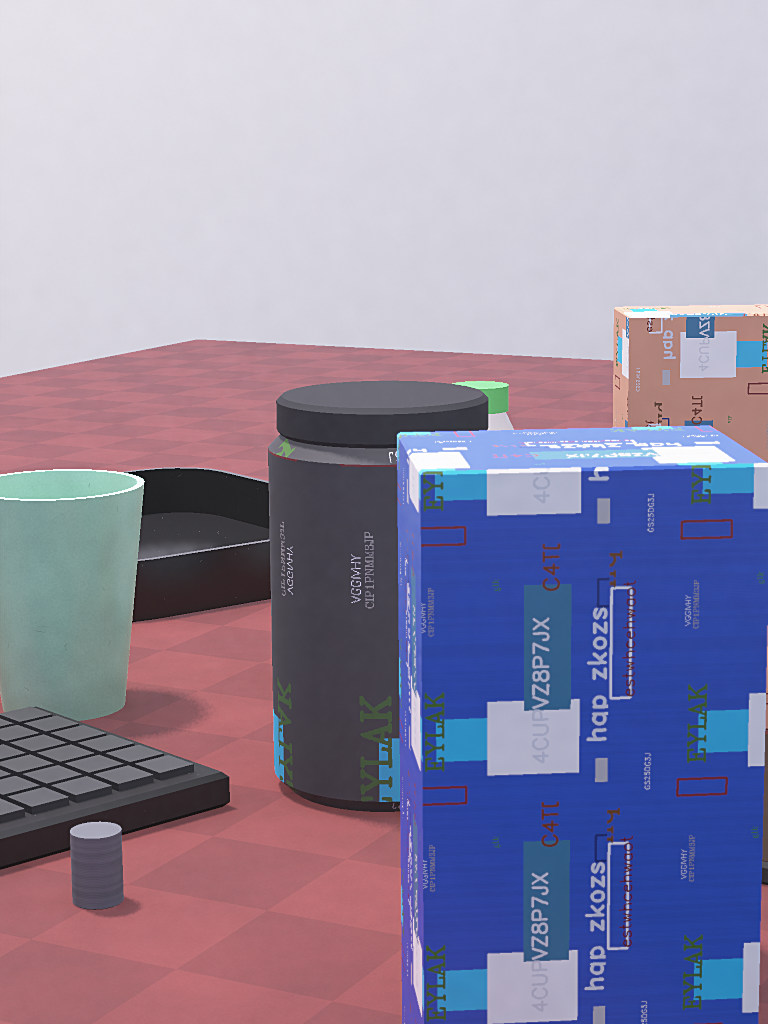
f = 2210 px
Between point (585, 886) and the cap @ (96, 865), what's the distance? Roughly 0.23 m in a straight line.
Tell me if the cup @ (67, 589) is nearer to the camera than 0.4 m. Write 1 for yes and 0 for no. 0
The cap @ (96, 865) or point (718, 291), farther from camera? Point (718, 291) is more distant.
For this image, determine the depth of point (750, 828). Approximately 0.57 m.
For the log: distance between point (750, 828) and the cup @ (67, 589)? 0.44 m or so.
